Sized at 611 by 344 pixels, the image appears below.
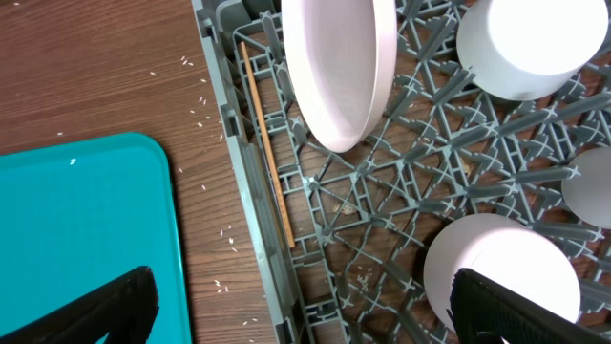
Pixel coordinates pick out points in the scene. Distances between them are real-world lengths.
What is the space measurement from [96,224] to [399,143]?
0.371 meters

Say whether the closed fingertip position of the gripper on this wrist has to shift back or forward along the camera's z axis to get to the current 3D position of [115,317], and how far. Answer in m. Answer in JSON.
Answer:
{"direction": "back", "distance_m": 0.019}

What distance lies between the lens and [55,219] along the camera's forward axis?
376 millimetres

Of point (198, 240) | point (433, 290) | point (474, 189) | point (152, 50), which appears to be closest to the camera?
point (433, 290)

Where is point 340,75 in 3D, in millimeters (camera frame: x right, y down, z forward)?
(33, -84, 274)

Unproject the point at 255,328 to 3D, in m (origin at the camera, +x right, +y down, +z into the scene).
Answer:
(-0.053, 0.177, 0.348)

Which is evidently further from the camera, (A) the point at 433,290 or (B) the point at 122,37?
(B) the point at 122,37

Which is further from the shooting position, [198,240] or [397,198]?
[198,240]

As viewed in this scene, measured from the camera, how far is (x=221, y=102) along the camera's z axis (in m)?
0.269

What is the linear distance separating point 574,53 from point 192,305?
0.449 m

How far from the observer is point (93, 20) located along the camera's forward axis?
403mm

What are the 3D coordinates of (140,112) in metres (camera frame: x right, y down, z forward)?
(-0.202, -0.073, 0.384)

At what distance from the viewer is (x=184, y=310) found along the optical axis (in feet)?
1.137

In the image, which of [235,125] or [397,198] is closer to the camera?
[235,125]

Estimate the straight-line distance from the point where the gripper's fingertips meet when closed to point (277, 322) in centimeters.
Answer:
17.5

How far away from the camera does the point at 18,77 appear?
403mm

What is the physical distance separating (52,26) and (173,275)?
1.200 feet

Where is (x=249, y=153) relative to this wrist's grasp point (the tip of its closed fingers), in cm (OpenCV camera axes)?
(-5.0, -5.1, 20.0)

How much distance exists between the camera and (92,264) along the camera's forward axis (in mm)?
367

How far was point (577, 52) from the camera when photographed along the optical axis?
25.9 centimetres

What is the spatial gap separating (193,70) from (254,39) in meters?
0.086

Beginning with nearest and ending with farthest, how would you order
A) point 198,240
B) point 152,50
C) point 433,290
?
point 433,290 < point 198,240 < point 152,50

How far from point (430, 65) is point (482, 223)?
0.181 meters

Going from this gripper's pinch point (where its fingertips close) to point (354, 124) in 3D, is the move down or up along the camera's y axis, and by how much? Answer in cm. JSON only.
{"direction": "up", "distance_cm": 7.3}

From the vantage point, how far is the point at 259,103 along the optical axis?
34.8cm

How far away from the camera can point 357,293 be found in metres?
0.339
